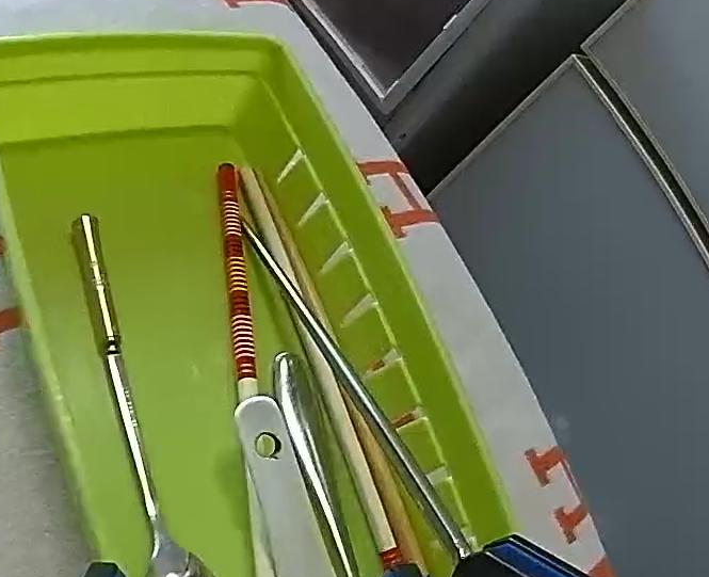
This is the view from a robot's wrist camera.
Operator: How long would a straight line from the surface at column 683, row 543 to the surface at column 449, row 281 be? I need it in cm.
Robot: 48.0 centimetres
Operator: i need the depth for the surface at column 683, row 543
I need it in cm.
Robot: 57.2 centimetres
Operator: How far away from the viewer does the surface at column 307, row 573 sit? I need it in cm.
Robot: 17.4 centimetres
